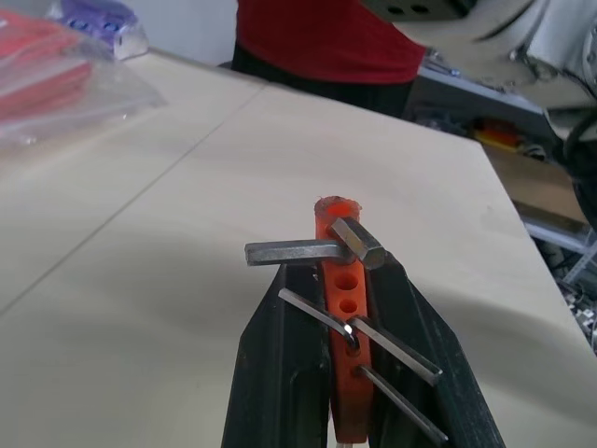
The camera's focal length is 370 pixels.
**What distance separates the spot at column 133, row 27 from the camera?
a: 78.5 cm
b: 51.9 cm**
b

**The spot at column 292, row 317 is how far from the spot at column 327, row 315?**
0.6 cm.

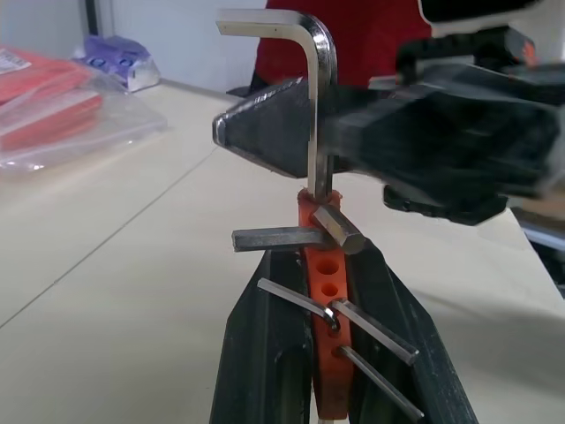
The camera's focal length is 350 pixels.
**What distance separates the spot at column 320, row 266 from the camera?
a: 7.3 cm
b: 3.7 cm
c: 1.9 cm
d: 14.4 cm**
a

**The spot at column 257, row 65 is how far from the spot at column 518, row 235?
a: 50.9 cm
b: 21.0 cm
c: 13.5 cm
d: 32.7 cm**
a

